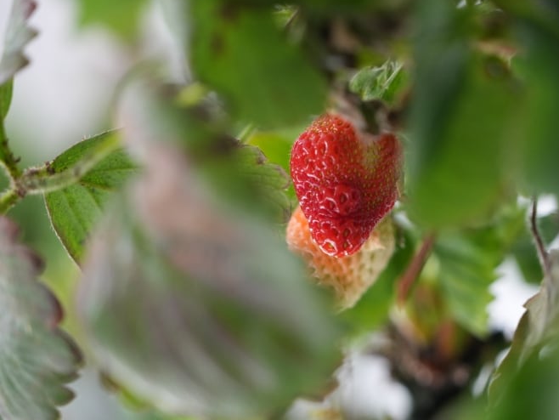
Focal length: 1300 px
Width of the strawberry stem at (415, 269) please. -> 5 mm
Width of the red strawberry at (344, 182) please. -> 28 mm
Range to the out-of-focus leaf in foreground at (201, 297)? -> 237 mm
